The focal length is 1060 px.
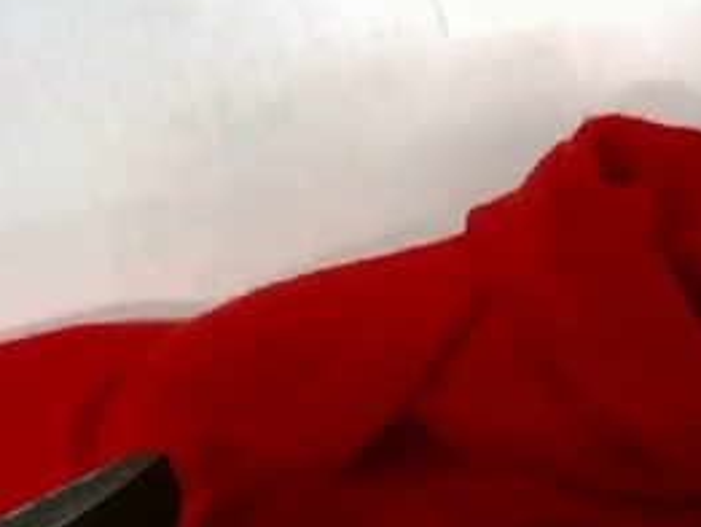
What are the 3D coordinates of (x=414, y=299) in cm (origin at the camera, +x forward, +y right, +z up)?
(14.5, 0.9, -0.5)

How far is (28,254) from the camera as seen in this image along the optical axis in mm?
183

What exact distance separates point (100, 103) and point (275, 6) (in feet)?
0.109

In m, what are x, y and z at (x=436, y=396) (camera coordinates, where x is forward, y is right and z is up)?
(0.144, 0.012, -0.018)

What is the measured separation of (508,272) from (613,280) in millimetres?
14

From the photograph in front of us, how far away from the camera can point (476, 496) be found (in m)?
0.147

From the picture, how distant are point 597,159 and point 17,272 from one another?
10.2cm

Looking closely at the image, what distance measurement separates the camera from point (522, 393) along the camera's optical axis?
137mm

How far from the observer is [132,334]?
175 millimetres

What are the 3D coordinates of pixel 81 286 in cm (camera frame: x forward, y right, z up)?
(18.1, -4.3, -0.4)

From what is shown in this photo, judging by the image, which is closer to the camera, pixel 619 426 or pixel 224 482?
pixel 619 426

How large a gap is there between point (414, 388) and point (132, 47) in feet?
0.221

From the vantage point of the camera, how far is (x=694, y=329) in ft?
0.414

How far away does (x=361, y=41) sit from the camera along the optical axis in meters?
0.153

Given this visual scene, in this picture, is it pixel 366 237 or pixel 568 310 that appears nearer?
pixel 568 310

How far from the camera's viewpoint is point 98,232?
17.7 centimetres

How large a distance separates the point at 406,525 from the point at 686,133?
2.68 inches

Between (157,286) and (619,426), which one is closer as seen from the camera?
(619,426)

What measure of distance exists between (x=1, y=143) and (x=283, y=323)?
60 mm

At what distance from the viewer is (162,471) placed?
0.149 metres

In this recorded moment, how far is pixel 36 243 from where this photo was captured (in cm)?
18.2
